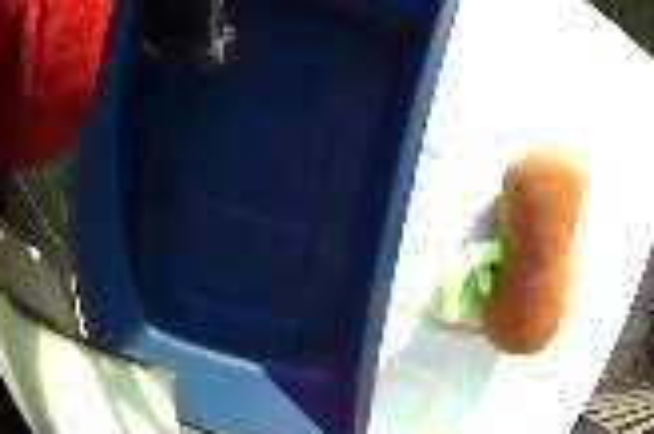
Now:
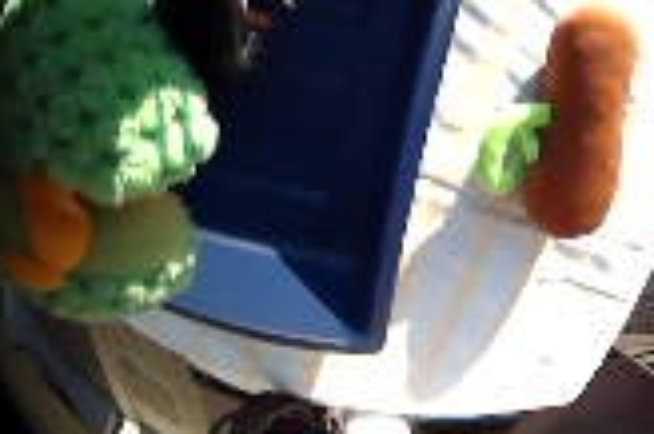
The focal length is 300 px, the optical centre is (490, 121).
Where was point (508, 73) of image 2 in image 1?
[464, 204]
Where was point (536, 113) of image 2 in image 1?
[489, 251]
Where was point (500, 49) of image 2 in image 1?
[457, 181]
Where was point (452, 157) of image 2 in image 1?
[415, 284]
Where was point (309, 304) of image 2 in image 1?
[298, 415]
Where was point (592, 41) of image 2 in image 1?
[538, 194]
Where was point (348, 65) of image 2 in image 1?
[312, 212]
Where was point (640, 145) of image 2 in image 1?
[593, 250]
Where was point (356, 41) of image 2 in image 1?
[319, 189]
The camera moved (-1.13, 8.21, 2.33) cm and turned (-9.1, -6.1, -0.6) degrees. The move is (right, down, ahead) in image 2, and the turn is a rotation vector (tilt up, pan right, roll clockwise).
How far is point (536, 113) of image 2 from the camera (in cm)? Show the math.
In image 1: (489, 251)
Lens distortion: too large to triangulate
Estimated depth ≈ 23.9 cm
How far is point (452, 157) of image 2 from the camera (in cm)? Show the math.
In image 1: (415, 284)
Lens distortion: too large to triangulate
Estimated depth ≈ 26.6 cm
